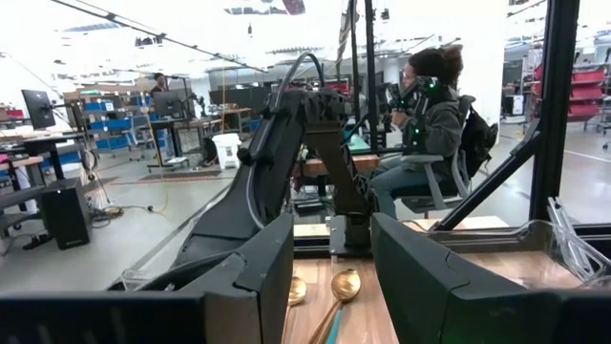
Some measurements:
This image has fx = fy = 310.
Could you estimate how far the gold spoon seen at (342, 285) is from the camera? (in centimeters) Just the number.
52.4
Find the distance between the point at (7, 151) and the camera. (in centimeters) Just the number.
323.4
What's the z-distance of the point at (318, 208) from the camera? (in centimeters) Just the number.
262.3
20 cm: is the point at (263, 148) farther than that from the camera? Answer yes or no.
yes
